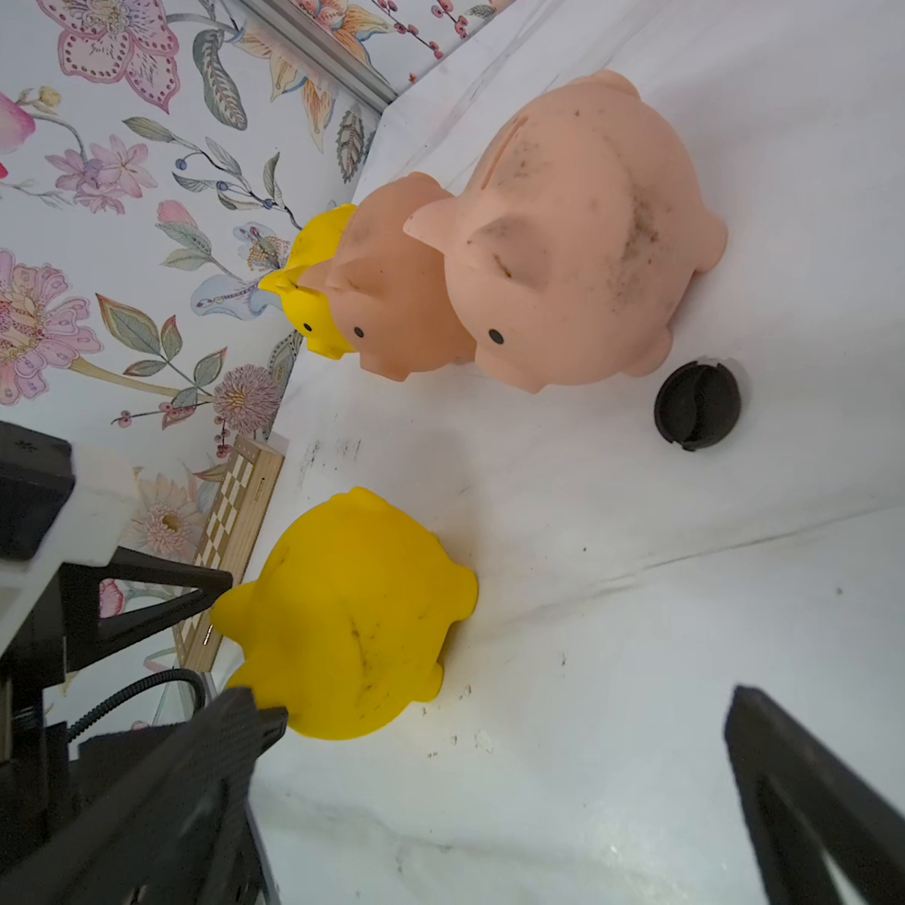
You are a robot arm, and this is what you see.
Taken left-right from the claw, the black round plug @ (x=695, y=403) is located 3.3 in to the right.
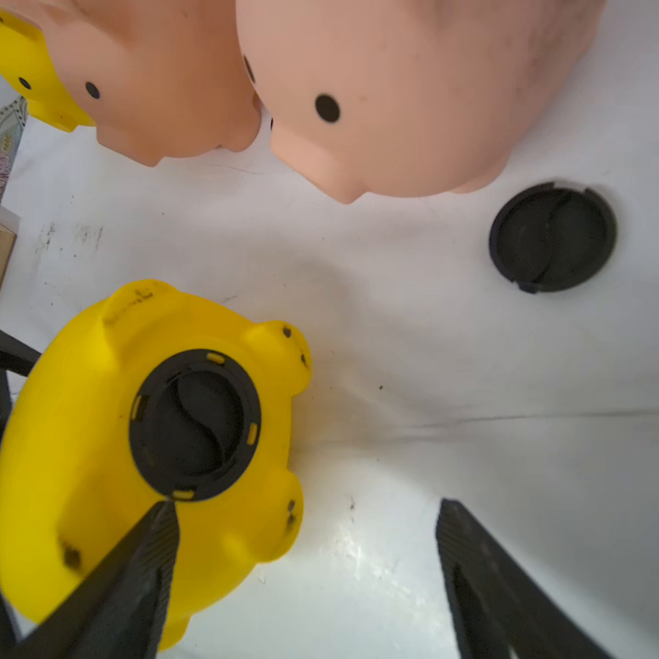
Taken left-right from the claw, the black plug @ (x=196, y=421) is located 1.5 in to the left.
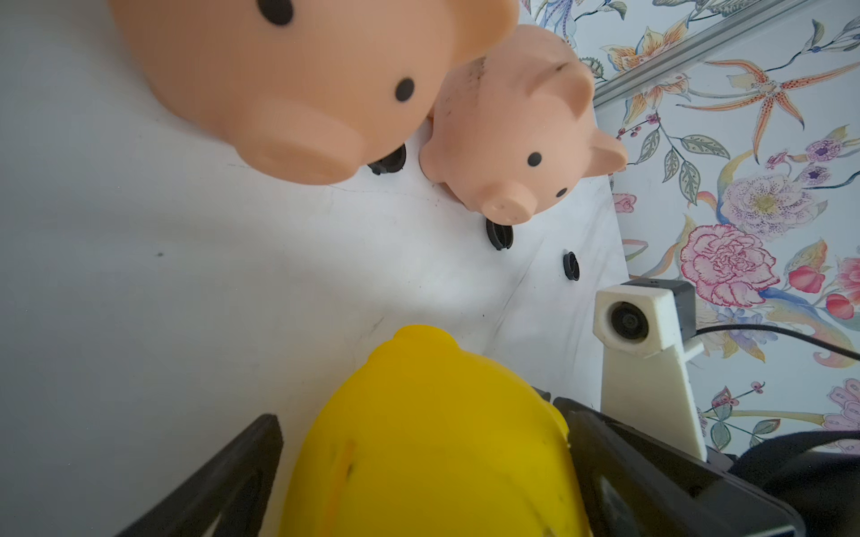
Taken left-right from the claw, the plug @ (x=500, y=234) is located 2.6 in to the right.
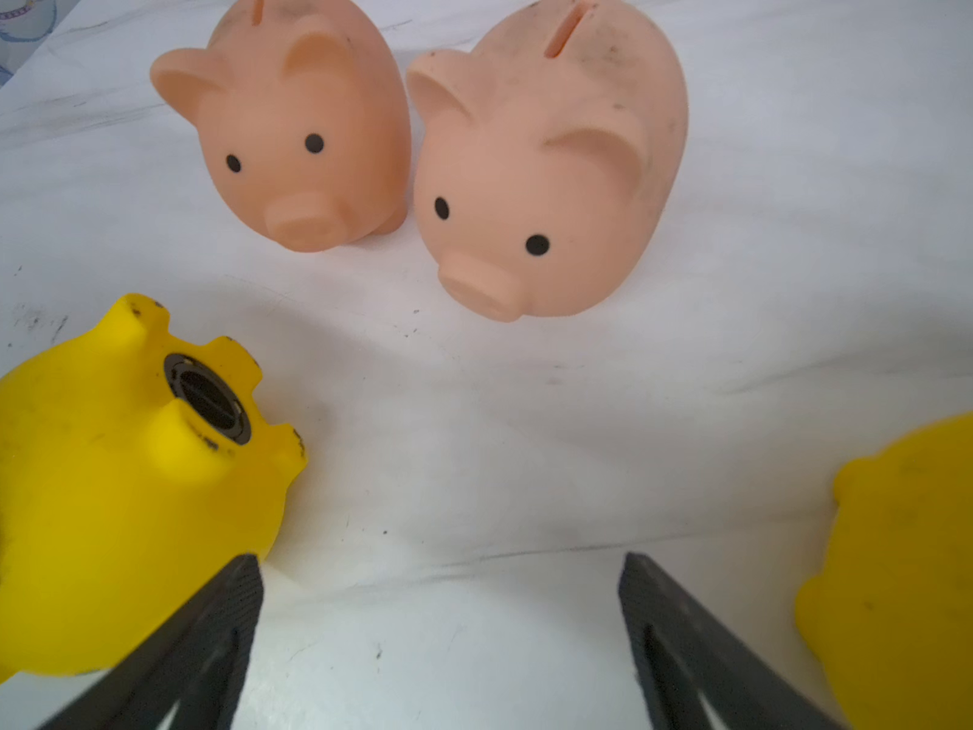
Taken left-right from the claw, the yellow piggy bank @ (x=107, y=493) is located 3.8 in to the left.
